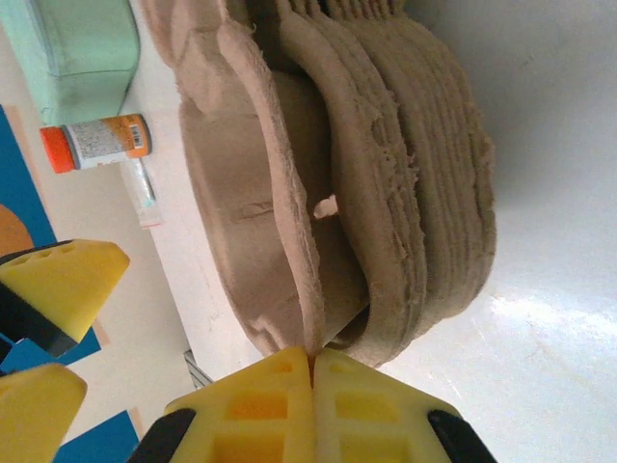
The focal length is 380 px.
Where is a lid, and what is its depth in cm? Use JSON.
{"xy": [54, 140], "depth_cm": 40.8}
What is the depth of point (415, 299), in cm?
9.5
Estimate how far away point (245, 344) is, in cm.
43.9
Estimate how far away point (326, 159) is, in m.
0.091
